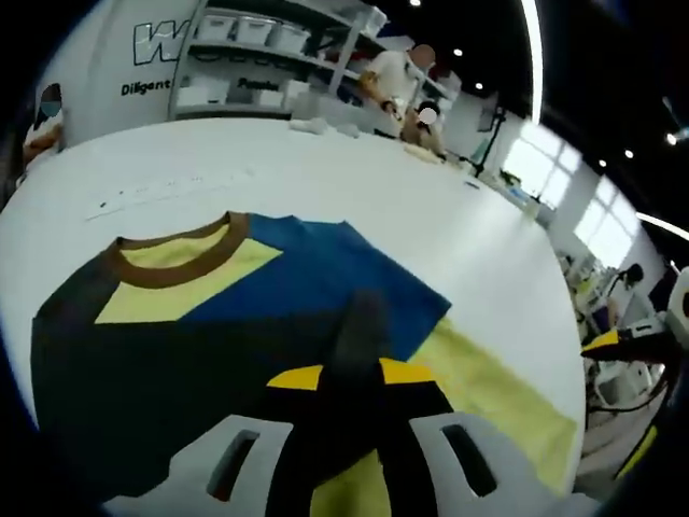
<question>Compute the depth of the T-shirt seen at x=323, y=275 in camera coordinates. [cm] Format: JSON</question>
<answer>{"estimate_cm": 18}</answer>
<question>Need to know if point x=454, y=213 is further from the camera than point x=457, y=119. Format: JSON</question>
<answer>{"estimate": false}</answer>
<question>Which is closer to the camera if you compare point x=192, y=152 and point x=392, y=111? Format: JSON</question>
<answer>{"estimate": "point x=192, y=152"}</answer>
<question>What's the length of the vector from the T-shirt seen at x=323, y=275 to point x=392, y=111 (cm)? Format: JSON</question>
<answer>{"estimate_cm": 140}</answer>
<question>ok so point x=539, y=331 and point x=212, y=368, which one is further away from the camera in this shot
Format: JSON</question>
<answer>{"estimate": "point x=539, y=331"}</answer>
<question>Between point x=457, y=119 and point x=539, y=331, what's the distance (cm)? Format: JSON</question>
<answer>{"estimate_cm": 578}</answer>
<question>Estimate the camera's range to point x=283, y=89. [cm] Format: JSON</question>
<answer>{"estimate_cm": 173}</answer>
